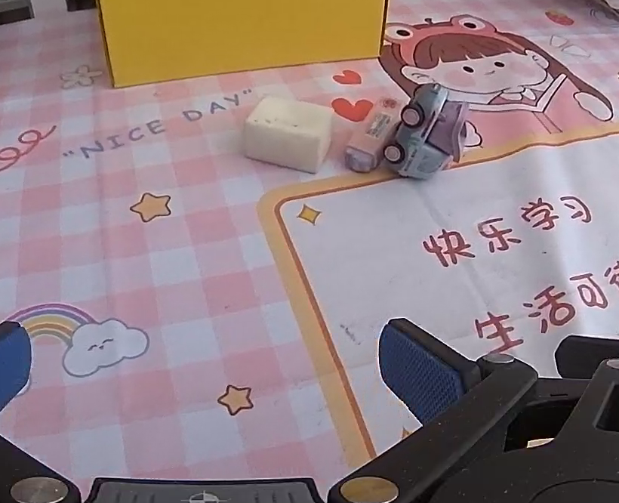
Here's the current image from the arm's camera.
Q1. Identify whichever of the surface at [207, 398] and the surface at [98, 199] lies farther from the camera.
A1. the surface at [98, 199]

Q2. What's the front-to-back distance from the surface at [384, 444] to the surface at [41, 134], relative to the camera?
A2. about 13.8 centimetres

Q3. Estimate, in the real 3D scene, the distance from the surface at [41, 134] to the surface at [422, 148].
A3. about 27.8 centimetres

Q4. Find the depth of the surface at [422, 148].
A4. about 34.8 centimetres

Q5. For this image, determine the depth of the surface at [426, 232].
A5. about 34.1 centimetres

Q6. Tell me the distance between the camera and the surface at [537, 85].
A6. about 47.3 centimetres

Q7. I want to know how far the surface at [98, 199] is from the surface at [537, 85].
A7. about 38.9 centimetres

